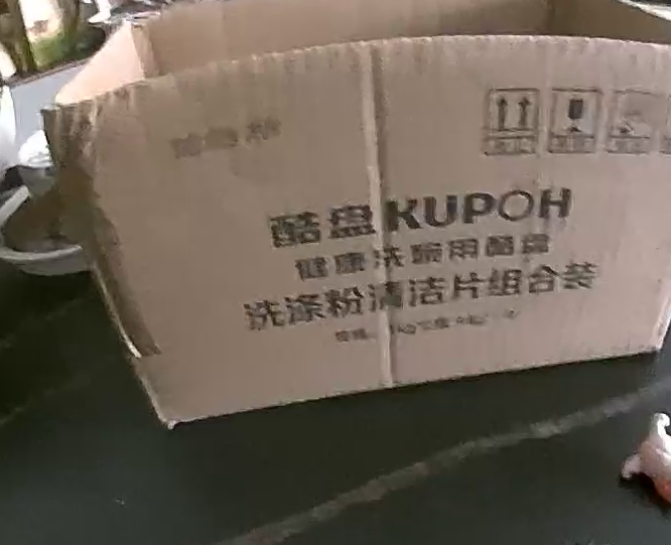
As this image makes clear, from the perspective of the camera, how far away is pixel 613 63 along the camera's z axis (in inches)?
7.08

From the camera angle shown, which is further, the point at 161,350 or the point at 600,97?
the point at 161,350

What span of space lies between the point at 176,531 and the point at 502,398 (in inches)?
5.73

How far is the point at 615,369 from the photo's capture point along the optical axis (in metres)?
0.260

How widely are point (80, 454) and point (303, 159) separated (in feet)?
0.555

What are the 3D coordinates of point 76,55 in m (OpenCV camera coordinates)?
(-0.599, -0.540, 1.311)

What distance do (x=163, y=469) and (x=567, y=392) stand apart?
0.580 feet

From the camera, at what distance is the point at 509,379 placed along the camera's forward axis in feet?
0.861

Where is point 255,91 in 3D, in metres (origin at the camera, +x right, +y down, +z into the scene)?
(-0.024, -0.056, 0.182)

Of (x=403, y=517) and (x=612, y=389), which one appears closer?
(x=403, y=517)

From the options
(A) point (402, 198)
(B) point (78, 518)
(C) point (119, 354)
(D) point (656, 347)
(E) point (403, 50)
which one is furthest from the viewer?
(C) point (119, 354)

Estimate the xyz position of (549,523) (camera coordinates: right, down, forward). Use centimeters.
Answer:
(7.7, 8.8, 20.1)

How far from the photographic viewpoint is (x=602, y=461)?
0.219 metres

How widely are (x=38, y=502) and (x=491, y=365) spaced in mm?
210

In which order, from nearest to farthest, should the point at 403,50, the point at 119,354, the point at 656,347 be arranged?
1. the point at 403,50
2. the point at 656,347
3. the point at 119,354

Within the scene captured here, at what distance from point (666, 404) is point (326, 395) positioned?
0.488 feet

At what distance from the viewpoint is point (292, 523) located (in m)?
0.216

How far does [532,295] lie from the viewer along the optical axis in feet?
0.780

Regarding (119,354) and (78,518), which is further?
(119,354)

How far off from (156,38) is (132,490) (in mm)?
219

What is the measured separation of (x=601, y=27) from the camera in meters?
0.269

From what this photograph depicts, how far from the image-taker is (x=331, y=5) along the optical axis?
0.298m

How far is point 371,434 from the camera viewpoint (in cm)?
24.7
